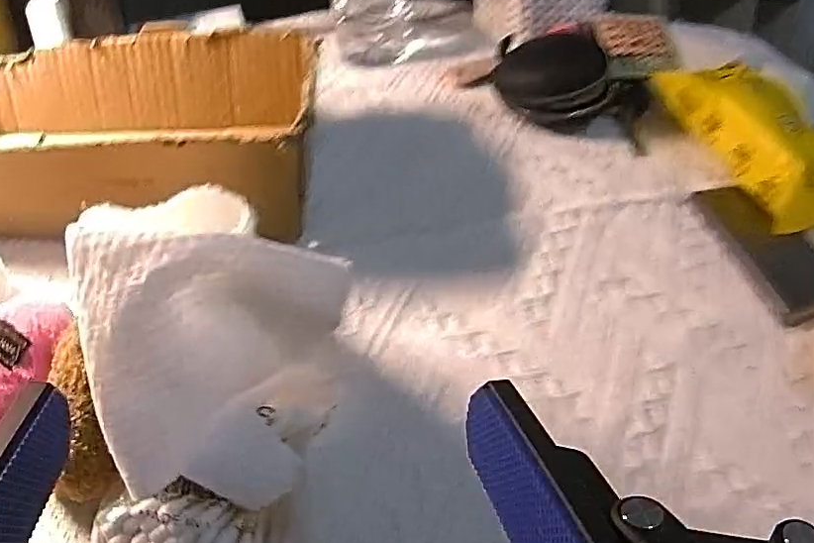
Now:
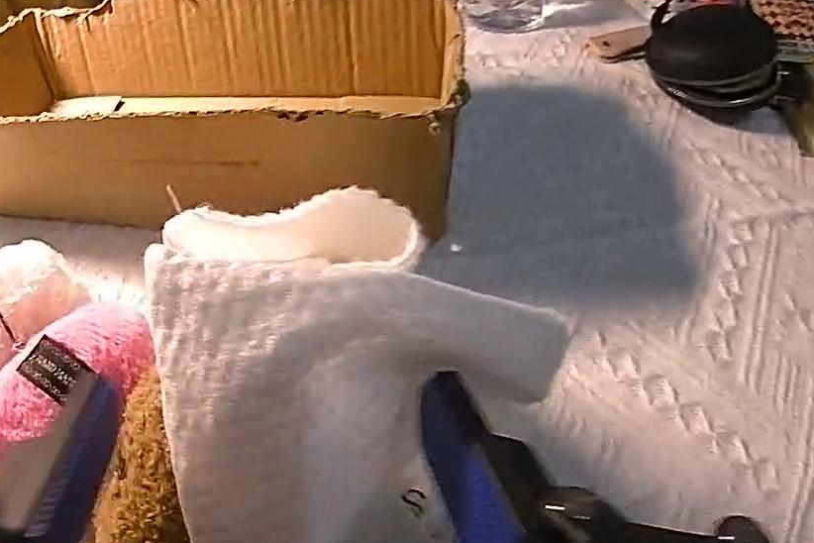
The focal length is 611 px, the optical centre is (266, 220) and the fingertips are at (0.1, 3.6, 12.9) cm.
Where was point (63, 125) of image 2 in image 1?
out of view
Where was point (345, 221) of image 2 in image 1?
[202, 207]
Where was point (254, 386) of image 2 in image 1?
[135, 303]
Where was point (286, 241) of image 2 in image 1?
[157, 219]
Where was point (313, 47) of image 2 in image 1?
[201, 87]
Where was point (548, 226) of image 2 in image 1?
[390, 224]
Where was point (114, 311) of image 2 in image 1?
[43, 298]
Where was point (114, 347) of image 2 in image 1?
[44, 321]
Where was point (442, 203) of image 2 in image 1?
[297, 210]
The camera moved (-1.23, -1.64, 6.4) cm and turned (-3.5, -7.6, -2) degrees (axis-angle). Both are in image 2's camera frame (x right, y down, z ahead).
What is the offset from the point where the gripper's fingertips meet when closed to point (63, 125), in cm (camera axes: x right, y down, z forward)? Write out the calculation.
In image 1: out of view, so can't triangulate
Depth by eye ≈ 23.1 cm
Right of the camera ≈ -8.1 cm
Down from the camera ≈ -3.8 cm
Offset = (right, down, depth) - fingertips = (-8.1, -3.8, 23.1) - (0.1, 3.6, 12.9) = (-8.2, -7.4, 10.2) cm
Between the fingers? no
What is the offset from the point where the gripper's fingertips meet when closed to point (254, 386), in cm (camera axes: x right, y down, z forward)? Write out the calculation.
In image 1: (135, 303)
Lens distortion: small
With the camera's turn undone = (135, 303) rotated by (3.5, 7.6, 2) degrees = (216, 261)
Disparity in y = 261 - 386 = -125 px
Pixels from centre = 261 - 220 = 41 px
Depth = (focal length × move down - pixels from centre × move ahead) / disparity = (611 × (-1.64) - 41 × 6.4) / (-125) = (-1002.04 - 262.4) / (-125) = -1264.44 / (-125) = 10.1 cm
Right of the camera = (x - centre x) × depth / focal length = (254 - 266) × 10.1 / 611 = -0.2 cm
Down from the camera = (y - centre y) × depth / focal length = (386 - 220) × 10.1 / 611 = 2.7 cm
Offset = (right, down, depth) - fingertips = (-0.2, 2.7, 10.1) - (0.1, 3.6, 12.9) = (-0.3, -0.9, -2.8) cm
Between the fingers? maybe
